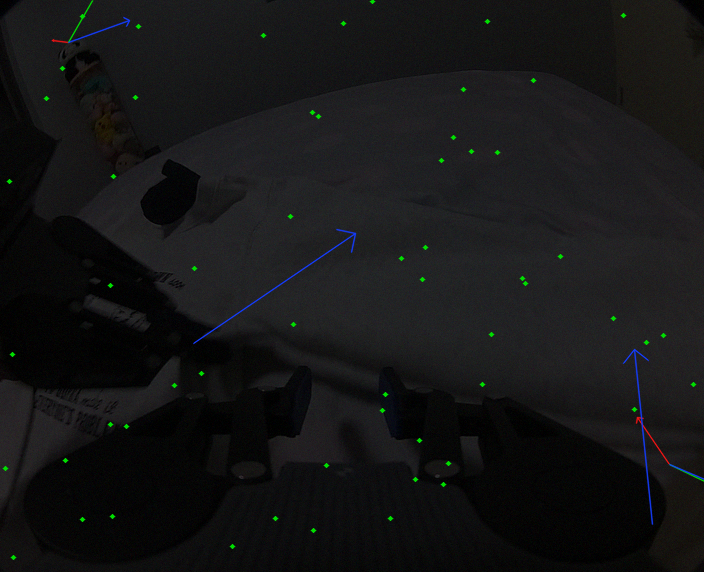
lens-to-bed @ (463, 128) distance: 38.0 centimeters
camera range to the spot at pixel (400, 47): 134.9 centimeters
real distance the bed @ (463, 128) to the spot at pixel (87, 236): 43.5 centimeters
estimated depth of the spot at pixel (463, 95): 50.7 centimeters
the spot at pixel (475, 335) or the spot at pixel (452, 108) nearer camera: The spot at pixel (475, 335)
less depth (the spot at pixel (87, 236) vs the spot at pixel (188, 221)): The spot at pixel (87, 236)
